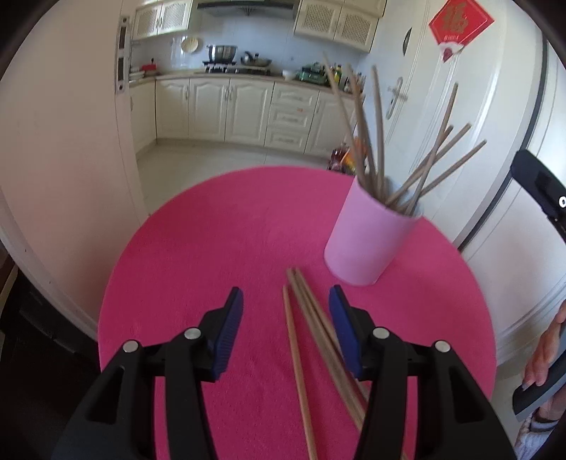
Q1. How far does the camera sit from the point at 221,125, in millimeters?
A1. 1838 millimeters

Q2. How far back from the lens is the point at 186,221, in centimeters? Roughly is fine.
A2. 26 centimeters

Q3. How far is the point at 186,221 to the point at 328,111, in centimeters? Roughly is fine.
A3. 189 centimeters

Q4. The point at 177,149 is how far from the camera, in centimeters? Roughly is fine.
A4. 190 centimeters

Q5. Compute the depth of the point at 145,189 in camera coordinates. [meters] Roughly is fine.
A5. 1.40 meters

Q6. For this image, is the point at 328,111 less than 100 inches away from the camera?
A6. yes

